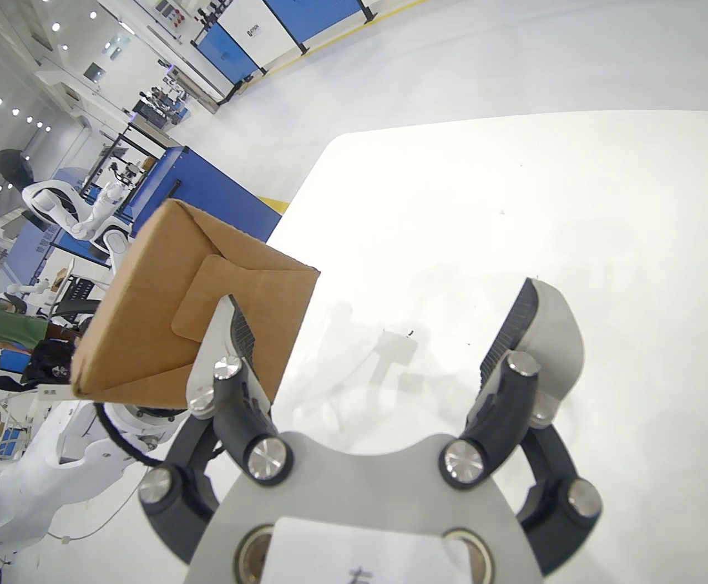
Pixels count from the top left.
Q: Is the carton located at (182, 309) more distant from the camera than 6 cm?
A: Yes.
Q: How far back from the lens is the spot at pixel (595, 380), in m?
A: Roughly 0.238 m.
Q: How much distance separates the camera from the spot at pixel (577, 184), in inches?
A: Roughly 12.3 in.
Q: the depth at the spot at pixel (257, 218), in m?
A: Roughly 1.337 m.
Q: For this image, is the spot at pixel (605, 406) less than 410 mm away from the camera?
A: Yes.
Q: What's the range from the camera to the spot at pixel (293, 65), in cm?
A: Roughly 370.8 cm.
